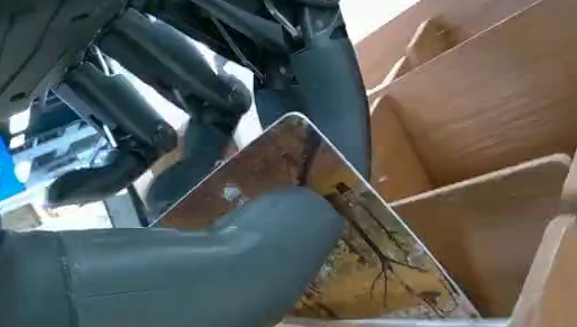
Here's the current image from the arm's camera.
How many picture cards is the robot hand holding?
Just one
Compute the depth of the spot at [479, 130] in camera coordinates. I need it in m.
0.186 meters
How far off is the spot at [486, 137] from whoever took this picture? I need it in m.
0.185 meters
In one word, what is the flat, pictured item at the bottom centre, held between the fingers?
Card
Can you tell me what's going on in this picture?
A dark robotic hand is gripping a card with a printed tree scene next to a wooden holder with dividers.
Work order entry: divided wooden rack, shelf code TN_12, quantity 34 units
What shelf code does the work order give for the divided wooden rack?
The shelf code given is TN_12.
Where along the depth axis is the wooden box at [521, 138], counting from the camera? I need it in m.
0.176 meters
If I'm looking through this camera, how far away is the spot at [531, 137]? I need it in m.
0.173 meters
